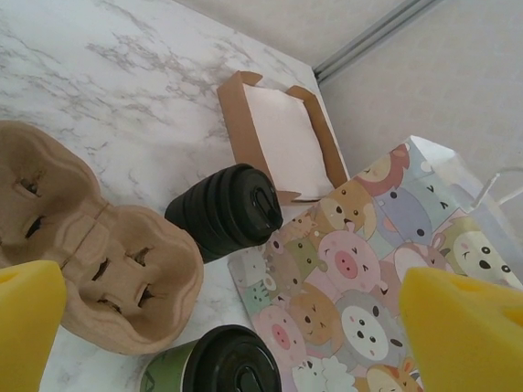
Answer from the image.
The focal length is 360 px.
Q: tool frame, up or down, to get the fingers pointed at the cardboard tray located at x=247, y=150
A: In the gripper's frame, the vertical direction toward the cardboard tray located at x=247, y=150 is down.
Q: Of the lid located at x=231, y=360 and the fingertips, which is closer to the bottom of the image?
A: The lid located at x=231, y=360 is nearer the bottom of the image than the fingertips.
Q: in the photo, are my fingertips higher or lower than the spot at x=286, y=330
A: In the photo, the fingertips appear higher than the spot at x=286, y=330.
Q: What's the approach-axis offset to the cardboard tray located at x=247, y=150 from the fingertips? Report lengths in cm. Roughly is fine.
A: The remaining forward travel before the fingers are even with the cardboard tray located at x=247, y=150 is 41 centimeters.
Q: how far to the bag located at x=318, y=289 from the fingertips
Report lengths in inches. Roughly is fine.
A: The bag located at x=318, y=289 lies roughly 12 inches from the fingertips.
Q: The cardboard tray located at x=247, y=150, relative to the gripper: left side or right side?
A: With respect to the fingers, the cardboard tray located at x=247, y=150 is located on the right.
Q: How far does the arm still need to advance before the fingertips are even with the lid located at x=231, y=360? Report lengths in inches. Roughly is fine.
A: Along the tool axis, the lid located at x=231, y=360 sits beyond the tool tip by 4 inches.
